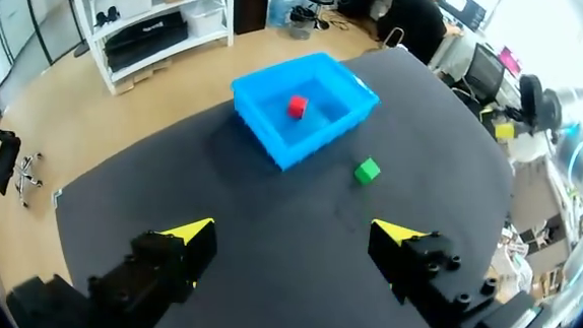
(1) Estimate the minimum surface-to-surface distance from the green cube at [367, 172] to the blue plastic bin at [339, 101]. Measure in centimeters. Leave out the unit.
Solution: 6.0
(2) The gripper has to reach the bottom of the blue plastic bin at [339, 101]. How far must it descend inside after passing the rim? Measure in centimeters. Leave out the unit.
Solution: 6.9
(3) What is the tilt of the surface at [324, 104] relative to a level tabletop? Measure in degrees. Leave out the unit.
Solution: 1
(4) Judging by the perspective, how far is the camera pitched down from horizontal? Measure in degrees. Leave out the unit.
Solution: 61
